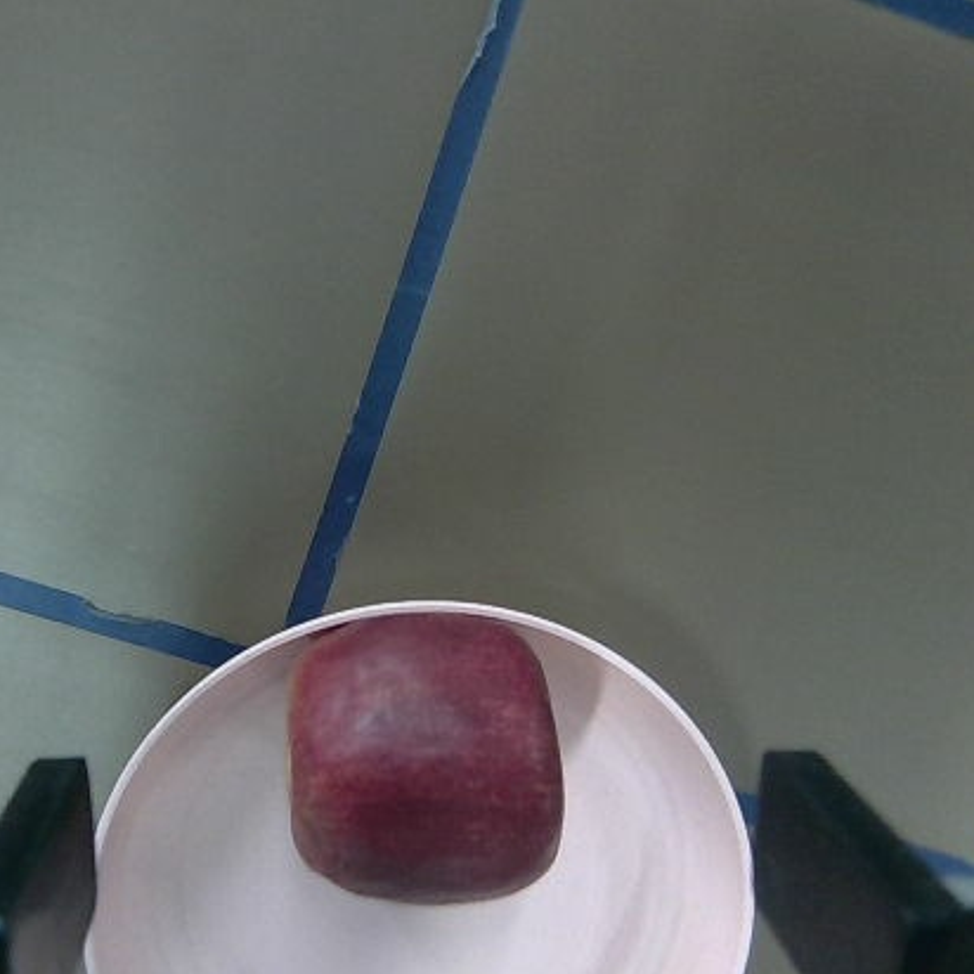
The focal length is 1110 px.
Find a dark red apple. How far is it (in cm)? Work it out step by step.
Position in the image: (424, 734)
Opposite edges: (425, 613), (425, 901)
Span in the image = 901 - 613 = 288 px
True span: about 7.2 cm
Distance = focal length * true span / span in the image = 1110 * 7.2 / 288 = 27.8 cm
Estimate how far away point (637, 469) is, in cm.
32.9
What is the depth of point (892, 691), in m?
0.346
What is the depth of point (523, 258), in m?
0.315
